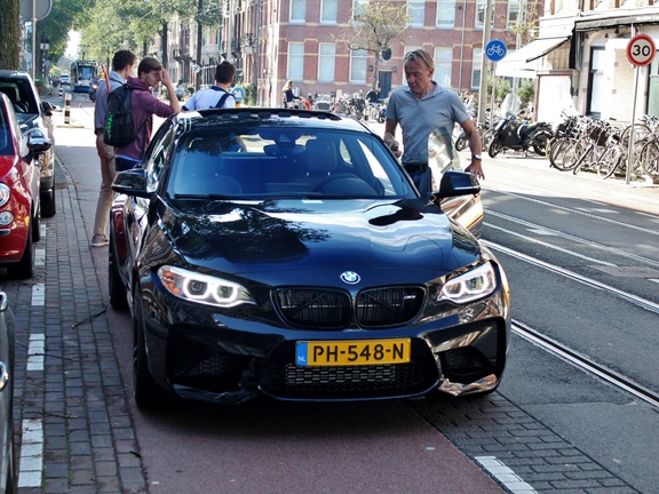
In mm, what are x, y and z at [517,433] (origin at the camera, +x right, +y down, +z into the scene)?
(926, 920, 5563)

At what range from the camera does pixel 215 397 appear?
5311mm

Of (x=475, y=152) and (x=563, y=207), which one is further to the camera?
(x=563, y=207)

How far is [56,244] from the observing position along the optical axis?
38.3 ft

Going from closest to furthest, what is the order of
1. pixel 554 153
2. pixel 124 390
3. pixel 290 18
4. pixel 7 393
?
1. pixel 7 393
2. pixel 124 390
3. pixel 554 153
4. pixel 290 18

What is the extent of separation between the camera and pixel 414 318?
532 cm

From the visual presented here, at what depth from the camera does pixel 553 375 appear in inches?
268

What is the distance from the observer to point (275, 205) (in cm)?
632

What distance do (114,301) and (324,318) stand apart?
3571 millimetres

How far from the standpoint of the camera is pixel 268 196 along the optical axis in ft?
21.5

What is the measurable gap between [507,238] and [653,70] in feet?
59.3

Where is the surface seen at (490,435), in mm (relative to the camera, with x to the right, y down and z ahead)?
(787, 922, 5540)

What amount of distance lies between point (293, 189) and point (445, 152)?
2.98 metres

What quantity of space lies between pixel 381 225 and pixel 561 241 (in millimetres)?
7583

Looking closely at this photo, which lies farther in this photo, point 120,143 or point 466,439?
point 120,143

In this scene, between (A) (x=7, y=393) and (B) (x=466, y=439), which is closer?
(A) (x=7, y=393)

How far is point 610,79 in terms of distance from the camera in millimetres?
31609

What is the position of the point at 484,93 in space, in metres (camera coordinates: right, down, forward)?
(4.46, -4.42, 32.51)

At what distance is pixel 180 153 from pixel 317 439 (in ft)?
7.22

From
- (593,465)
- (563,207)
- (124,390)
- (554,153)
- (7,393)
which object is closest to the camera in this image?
(7,393)

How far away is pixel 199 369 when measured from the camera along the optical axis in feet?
17.4

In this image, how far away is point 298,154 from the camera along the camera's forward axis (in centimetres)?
693

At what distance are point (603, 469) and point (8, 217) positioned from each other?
5654 mm
